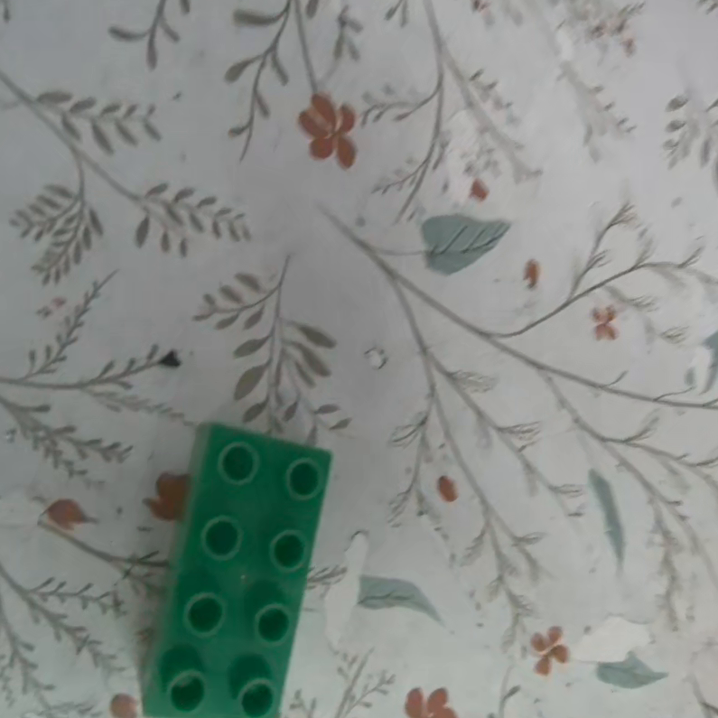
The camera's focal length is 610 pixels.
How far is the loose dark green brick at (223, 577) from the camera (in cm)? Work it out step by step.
Real size ≈ 3.0 cm
Opposite edges: (170, 567), (303, 594)
Apparent size = sqrt((303 - 170)^2 + (594 - 567)^2) = 136 px
Depth = focal length * real size / apparent size = 610 * 3.0 / 136 = 13.5 cm
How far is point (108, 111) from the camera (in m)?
0.149
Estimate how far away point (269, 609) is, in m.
0.134
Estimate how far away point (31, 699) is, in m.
0.139
